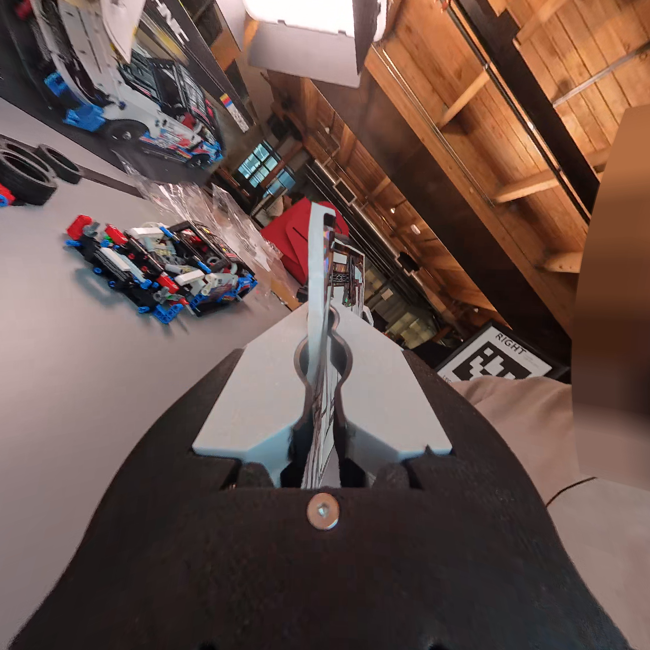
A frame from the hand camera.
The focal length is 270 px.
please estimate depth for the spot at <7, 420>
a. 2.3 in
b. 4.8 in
b
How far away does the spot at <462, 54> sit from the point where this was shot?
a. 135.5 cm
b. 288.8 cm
b
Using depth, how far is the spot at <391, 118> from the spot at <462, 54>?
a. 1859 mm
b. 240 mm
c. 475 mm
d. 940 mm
d
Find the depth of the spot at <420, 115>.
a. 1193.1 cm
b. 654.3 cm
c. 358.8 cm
c
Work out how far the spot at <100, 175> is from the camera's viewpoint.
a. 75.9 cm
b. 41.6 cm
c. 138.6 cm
b
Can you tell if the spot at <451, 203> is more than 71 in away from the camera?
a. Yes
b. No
a
